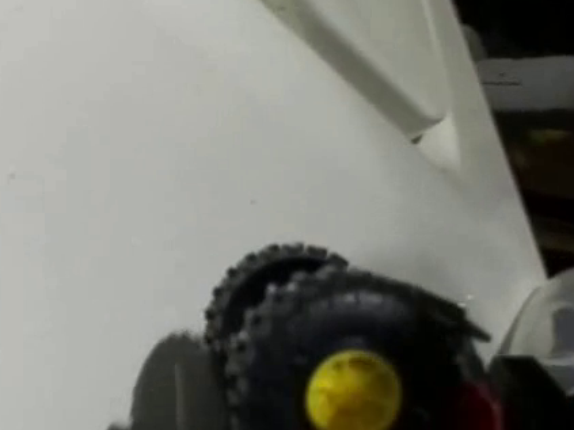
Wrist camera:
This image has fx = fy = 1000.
[request] Looking at this photo, what's the depth of pixel (73, 148)? No need to be exact. Spell it out.
[reply] seven inches
[request] What's the z-distance of the car located at (350, 398) from the camera? No need to be exact. Spell it out.
[reply] six inches
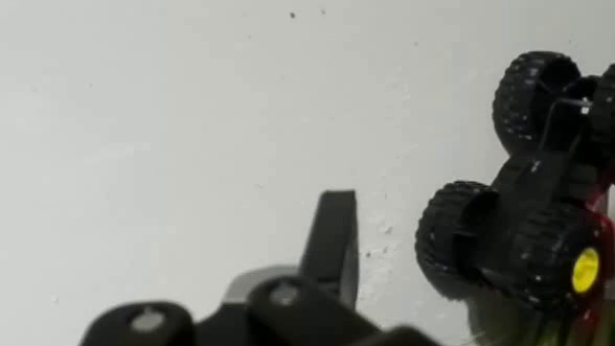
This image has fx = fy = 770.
[request] Looking at this photo, what's the depth of the car located at (533, 191)? No need to be exact. Spell it out.
[reply] nine inches
[request] What's the z-distance of pixel (551, 214) from the camera? No need to be exact. Spell it out.
[reply] eight inches
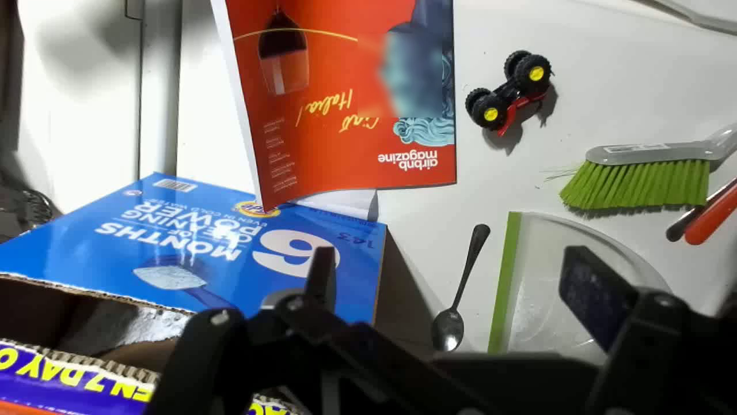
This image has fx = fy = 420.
[request] Looking at this photo, what's the depth of pixel (307, 38)? No need to be exact. Spell it out.
[reply] seventeen inches
[request] What's the z-distance of the green brush located at (635, 184) from the camera? No need to be exact. Spell it out.
[reply] seventeen inches
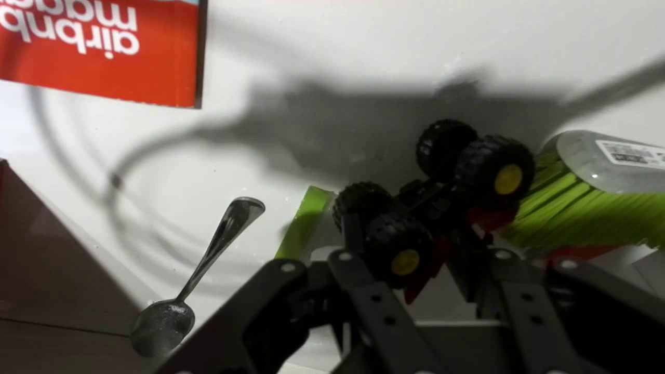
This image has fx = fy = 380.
[request] Looking at this photo, what's the depth of the machine located at (489, 170)? No need to be exact. Spell it out.
[reply] six inches
[request] What's the z-distance of the car located at (431, 200) from the camera? No need to be exact. Spell it out.
[reply] seven inches
